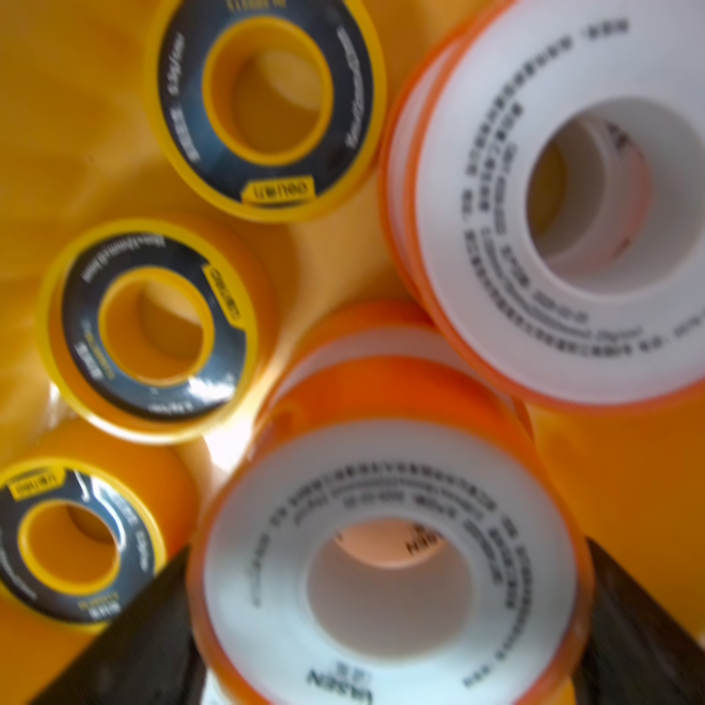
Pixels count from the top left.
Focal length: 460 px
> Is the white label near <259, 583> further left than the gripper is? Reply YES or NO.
YES
